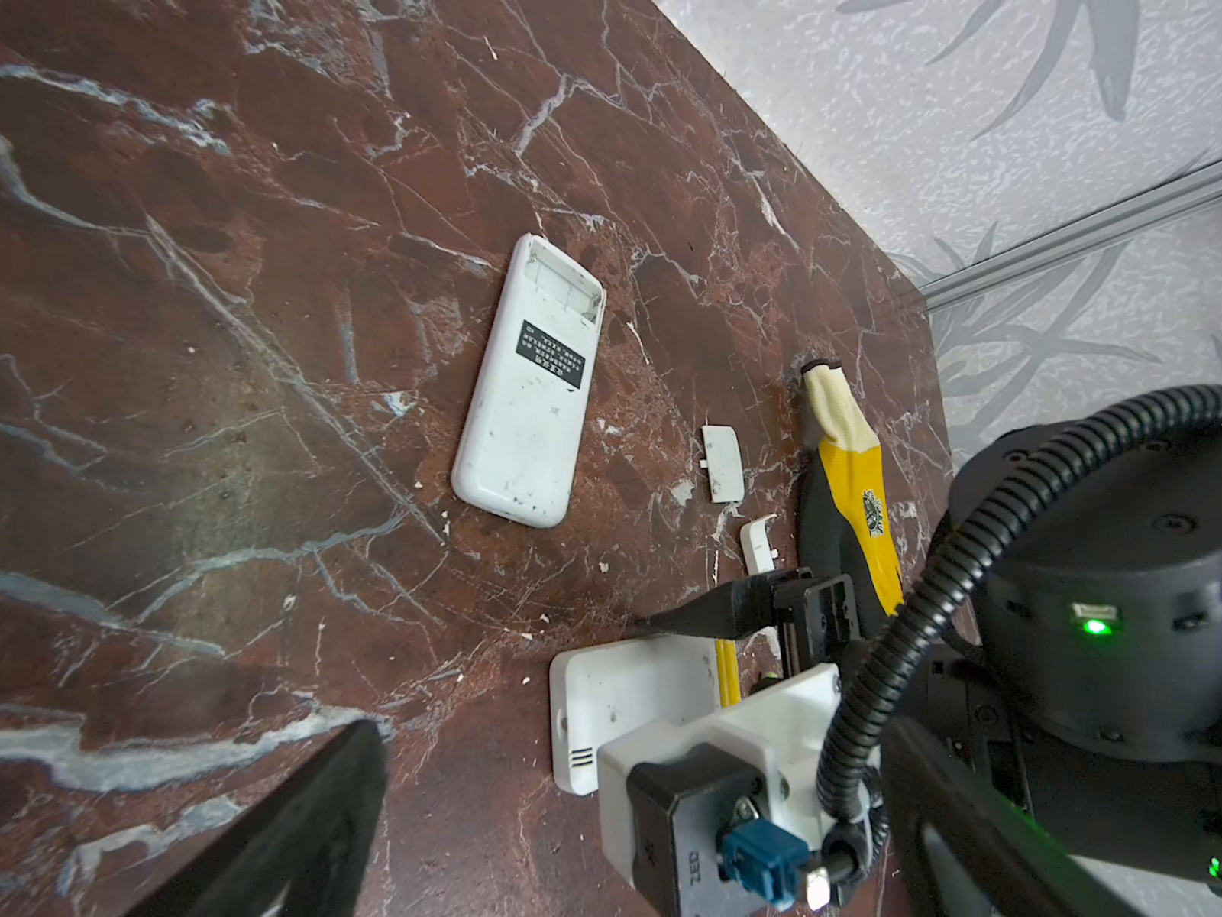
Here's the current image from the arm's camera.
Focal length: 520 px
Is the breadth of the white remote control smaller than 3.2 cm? Nope
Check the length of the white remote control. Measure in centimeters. Around 13.3 cm
